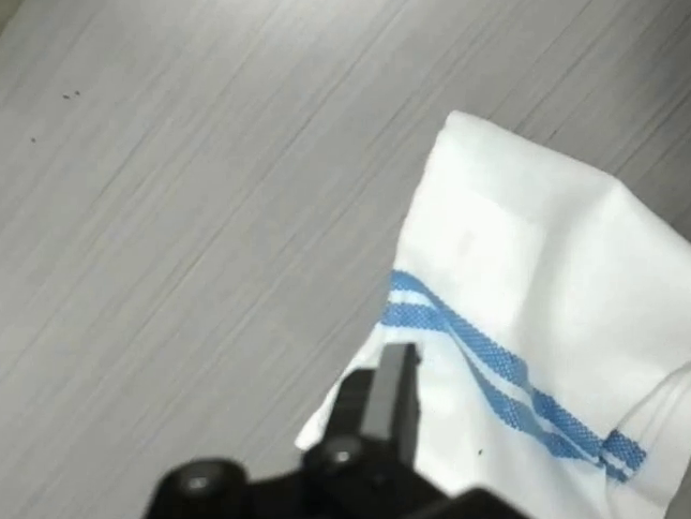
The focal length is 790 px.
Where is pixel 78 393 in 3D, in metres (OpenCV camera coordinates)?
(-0.114, 0.059, 0.366)

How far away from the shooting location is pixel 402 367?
0.470 ft

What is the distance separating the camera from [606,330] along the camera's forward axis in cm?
31.4

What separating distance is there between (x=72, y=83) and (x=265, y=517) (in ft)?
0.864

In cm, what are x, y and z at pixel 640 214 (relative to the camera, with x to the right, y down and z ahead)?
(11.7, -1.8, 30.0)

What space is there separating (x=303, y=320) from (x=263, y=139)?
7.6cm

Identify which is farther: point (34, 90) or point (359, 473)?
point (34, 90)

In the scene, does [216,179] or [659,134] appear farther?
[216,179]

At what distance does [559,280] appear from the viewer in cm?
31.3

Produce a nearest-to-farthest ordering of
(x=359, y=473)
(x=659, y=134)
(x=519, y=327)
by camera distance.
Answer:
1. (x=359, y=473)
2. (x=659, y=134)
3. (x=519, y=327)

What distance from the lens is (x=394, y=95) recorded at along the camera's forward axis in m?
0.311

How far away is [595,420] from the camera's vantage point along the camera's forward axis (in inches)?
12.80

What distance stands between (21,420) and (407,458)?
0.289 m

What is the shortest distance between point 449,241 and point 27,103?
0.174 m

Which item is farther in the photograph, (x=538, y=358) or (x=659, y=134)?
(x=538, y=358)

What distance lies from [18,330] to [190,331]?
7.3 cm

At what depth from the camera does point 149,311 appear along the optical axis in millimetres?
351

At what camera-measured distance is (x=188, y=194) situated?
0.336 m

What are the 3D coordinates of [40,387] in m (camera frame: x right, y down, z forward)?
(-0.130, 0.056, 0.369)

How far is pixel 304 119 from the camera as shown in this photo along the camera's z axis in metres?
0.320

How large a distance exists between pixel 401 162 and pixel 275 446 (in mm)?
139

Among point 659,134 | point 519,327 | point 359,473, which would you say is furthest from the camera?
point 519,327

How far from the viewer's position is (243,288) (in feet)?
1.121
